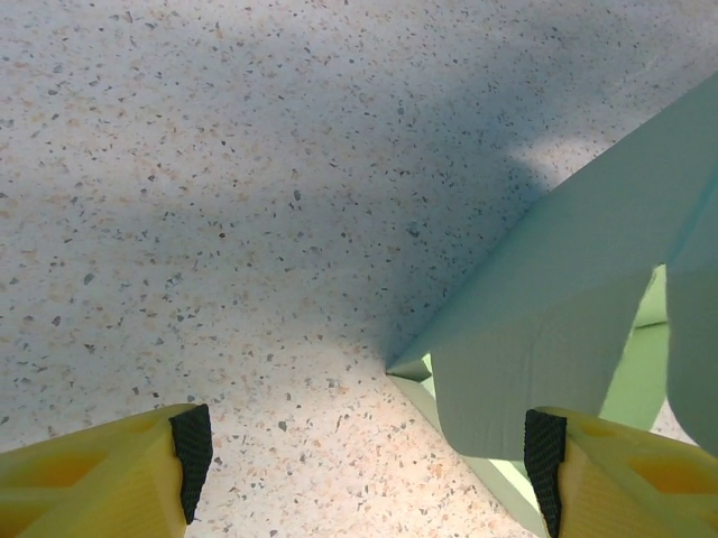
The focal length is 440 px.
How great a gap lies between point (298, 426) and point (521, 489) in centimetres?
10.6

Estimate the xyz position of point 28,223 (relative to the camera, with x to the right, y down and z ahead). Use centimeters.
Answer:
(-12.7, -1.7, 16.6)

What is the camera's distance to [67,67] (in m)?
0.186

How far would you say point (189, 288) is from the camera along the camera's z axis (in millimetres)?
182

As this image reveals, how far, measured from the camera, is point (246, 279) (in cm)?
19.2

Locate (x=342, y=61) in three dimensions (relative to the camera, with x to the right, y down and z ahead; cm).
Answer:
(-0.9, -11.6, 24.3)

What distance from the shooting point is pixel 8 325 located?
0.155m

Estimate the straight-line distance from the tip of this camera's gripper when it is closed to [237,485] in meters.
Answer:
0.104

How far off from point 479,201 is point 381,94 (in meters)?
0.083

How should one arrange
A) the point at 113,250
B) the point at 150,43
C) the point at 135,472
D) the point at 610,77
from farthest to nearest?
the point at 610,77
the point at 150,43
the point at 113,250
the point at 135,472

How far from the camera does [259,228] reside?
0.657 ft

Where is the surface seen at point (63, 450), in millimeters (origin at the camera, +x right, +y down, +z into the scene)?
(-48, 30, 71)

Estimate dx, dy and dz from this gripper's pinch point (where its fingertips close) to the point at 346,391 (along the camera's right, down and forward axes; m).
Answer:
(-0.007, 0.021, 0.103)

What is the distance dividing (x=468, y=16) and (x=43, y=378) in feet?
1.028

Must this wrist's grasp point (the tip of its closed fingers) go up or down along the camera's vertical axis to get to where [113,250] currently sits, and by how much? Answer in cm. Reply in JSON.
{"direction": "up", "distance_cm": 4.1}

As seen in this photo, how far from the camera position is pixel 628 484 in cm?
6.0

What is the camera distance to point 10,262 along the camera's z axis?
6.32 inches

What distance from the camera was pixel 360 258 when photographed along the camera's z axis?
216mm

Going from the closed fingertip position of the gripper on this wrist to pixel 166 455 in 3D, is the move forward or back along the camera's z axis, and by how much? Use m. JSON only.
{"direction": "back", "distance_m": 0.017}

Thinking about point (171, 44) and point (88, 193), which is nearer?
point (88, 193)

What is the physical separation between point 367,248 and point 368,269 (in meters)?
0.011

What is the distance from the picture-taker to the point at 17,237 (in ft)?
0.536

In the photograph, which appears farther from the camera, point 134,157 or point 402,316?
point 402,316

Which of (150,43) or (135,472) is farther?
(150,43)

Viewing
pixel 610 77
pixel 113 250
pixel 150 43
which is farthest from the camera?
pixel 610 77

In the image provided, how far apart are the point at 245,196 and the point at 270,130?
38mm

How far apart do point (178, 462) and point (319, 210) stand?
0.149m
